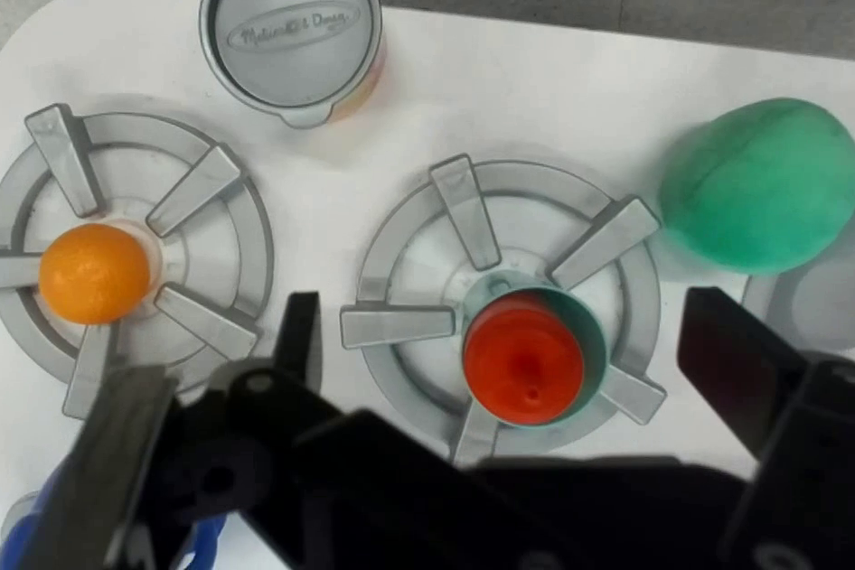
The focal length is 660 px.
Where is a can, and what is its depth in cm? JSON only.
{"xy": [291, 23], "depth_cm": 25.1}
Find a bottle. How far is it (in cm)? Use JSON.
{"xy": [525, 363], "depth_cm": 20.3}
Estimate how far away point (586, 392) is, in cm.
21.8
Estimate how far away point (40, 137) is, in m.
0.285
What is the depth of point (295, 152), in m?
0.304
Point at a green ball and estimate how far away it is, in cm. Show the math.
Pixel: (765, 186)
Opposite edges: (708, 124), (820, 254)
Size in the image = √((820 - 708)² + (254 - 124)²) = 172 px
Real size ≈ 6.4 cm
Depth = focal length × real size / size in the image = 660 × 6.4 / 172 = 24.6 cm
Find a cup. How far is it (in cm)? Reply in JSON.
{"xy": [592, 339], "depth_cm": 21.6}
